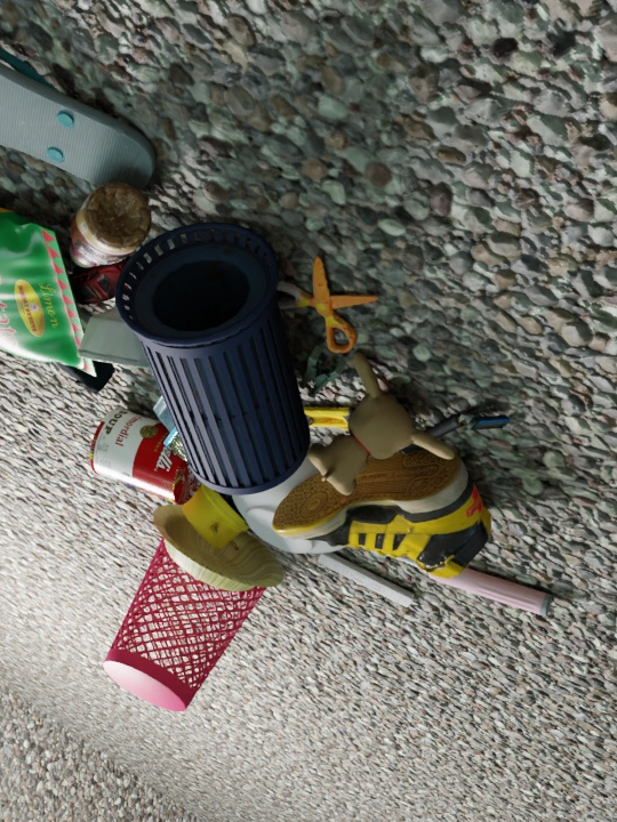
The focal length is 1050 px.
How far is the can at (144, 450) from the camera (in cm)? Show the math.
Edges: (92, 441), (199, 483)
Physical span across the view ≈ 13.8 cm
Span in pixels = √((199 − 92)² + (483 − 441)²) = 115 px
Depth = focal length × physical span / span in pixels = 1050 × 13.8 / 115 = 126.0 cm
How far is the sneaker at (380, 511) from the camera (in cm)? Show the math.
Edges: (293, 487), (489, 537)
Physical span across the view ≈ 21.4 cm
Span in pixels = √((489 − 293)² + (537 − 487)²) = 202 px
Depth = focal length × physical span / span in pixels = 1050 × 21.4 / 202 = 111.2 cm
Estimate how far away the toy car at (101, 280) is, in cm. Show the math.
Edges: (69, 276), (119, 276)
Physical span across the view ≈ 5.0 cm
Span in pixels = 119 − 69 = 50 px
Depth = focal length × physical span / span in pixels = 1050 × 5.0 / 50 = 105.0 cm
